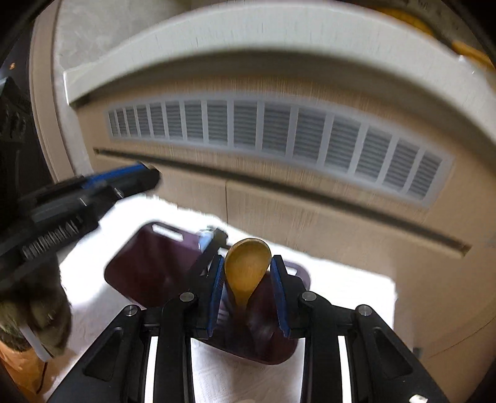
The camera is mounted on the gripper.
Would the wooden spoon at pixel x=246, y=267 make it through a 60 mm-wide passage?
Yes.
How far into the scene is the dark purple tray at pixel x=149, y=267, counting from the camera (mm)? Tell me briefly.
203 mm from the camera.
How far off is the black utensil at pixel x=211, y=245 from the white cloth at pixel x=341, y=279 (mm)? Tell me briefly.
My estimate is 214 mm.
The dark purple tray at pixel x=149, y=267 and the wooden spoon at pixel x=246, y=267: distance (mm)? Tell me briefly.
approx 146 mm
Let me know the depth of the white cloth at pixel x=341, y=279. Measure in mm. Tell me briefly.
253 mm or so.
